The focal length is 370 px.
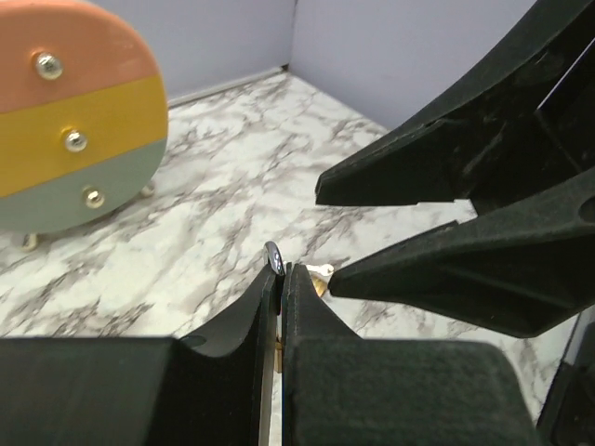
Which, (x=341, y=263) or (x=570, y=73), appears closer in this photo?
(x=570, y=73)

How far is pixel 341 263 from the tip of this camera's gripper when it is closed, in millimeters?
339

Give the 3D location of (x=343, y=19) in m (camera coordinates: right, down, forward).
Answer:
(0.086, -0.424, 0.734)

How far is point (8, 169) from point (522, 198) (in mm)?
410

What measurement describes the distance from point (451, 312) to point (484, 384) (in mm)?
112

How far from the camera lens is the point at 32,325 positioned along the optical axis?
1.195 ft

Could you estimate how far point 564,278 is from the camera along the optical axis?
0.116 meters

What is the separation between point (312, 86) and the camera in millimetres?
810

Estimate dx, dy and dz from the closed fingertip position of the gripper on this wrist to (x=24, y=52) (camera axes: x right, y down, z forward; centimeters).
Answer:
(-21.9, -16.2, 14.7)

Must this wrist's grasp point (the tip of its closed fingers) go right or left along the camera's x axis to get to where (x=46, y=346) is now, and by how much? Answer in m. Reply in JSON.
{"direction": "left", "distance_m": 0.016}

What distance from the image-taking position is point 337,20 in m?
0.743

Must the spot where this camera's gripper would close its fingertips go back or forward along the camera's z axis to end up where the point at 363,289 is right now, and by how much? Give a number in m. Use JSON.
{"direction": "back", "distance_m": 0.022}

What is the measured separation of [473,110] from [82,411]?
14.0 centimetres

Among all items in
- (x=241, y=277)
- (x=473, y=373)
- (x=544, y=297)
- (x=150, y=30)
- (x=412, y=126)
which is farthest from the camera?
(x=150, y=30)

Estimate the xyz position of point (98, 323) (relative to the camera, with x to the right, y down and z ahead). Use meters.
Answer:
(-0.211, 0.100, 0.376)

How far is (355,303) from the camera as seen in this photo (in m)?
0.443

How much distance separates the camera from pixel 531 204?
0.103m

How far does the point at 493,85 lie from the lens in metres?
0.124

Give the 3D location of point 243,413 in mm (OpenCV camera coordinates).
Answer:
(-9, 30, 59)

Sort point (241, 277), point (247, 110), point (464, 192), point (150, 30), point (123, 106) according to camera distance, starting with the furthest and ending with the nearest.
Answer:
point (247, 110)
point (150, 30)
point (241, 277)
point (123, 106)
point (464, 192)

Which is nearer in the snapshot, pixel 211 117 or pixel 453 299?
pixel 453 299

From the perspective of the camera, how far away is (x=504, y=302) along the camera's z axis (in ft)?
0.433

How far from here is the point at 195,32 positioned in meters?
0.654

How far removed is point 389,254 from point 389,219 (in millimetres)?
446

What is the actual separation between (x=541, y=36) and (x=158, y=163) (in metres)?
0.436

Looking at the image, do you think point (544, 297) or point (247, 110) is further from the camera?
point (247, 110)

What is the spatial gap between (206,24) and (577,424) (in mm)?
792
